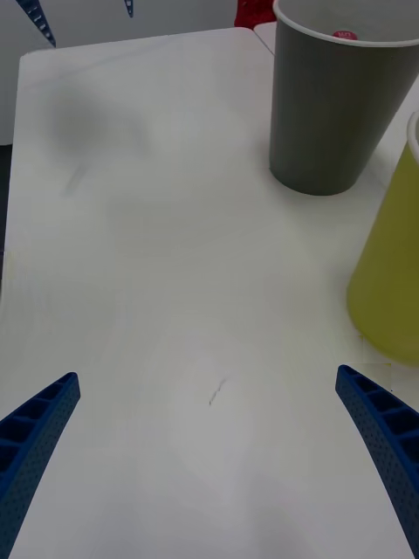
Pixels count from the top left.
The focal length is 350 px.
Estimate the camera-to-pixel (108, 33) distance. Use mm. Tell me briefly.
Pixel (108, 33) appears at a camera distance of 1496 mm.
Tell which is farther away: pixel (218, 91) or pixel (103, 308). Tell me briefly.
Between pixel (218, 91) and pixel (103, 308), the greater distance from the camera belongs to pixel (218, 91).
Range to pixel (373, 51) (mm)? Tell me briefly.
In this image, the depth of pixel (373, 51) is roughly 355 mm.
